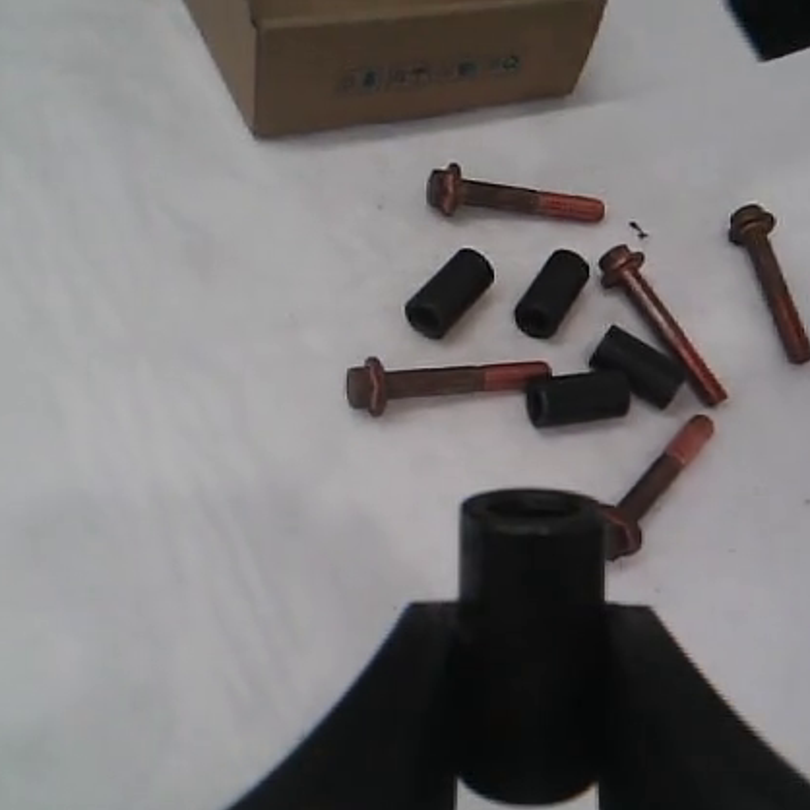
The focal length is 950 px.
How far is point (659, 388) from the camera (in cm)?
34.7
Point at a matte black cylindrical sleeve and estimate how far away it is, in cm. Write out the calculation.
Position in the image: (526, 657)
Opposite edges: (532, 489), (532, 803)
Size in the image = 803 - 489 = 314 px
Real size ≈ 3.6 cm
Distance from the camera = focal length · real size / size in the image = 950 · 3.6 / 314 = 10.9 cm
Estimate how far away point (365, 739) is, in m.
0.084
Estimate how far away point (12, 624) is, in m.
0.266
